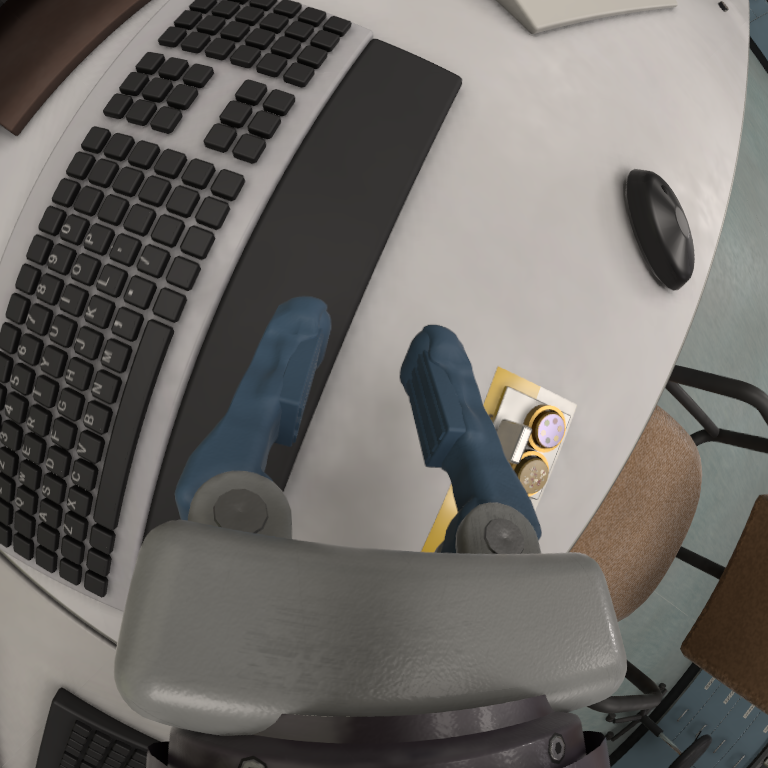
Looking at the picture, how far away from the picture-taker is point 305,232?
21.4cm

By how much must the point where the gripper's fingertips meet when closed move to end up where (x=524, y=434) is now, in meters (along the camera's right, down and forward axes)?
(0.089, 0.043, 0.104)

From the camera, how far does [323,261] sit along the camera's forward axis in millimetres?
217

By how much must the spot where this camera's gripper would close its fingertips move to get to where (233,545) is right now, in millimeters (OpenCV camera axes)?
(-13, 33, -79)

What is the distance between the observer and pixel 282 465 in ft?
0.723

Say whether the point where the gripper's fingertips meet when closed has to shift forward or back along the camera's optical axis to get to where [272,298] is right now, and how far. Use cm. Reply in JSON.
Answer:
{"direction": "forward", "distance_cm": 9.1}

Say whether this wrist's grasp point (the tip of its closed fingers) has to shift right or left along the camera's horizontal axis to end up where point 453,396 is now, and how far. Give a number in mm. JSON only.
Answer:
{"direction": "right", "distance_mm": 23}

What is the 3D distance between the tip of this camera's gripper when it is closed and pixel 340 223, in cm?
12.6

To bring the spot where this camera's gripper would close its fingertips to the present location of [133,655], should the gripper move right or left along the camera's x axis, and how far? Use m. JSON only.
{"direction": "left", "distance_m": 0.022}

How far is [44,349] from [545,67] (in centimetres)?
43.6

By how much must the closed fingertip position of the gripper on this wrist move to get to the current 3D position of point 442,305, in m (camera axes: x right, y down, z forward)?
(0.042, -0.037, 0.124)

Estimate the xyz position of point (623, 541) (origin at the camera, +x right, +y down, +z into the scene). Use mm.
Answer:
(455, 299, 624)

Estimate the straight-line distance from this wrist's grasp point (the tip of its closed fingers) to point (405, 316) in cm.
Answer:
12.4

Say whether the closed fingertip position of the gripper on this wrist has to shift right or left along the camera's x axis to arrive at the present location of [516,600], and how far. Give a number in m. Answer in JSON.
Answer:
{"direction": "right", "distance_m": 0.024}

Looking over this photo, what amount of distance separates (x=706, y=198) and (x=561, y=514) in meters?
0.373

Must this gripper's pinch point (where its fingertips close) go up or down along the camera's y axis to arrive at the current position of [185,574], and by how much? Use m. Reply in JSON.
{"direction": "down", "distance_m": 0.035}

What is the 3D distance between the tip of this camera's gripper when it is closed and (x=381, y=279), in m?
0.126

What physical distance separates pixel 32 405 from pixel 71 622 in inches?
7.12

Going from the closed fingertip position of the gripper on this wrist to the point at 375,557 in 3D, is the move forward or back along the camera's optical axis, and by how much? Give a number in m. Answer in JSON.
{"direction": "back", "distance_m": 0.074}

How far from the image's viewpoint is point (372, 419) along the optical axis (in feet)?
0.794
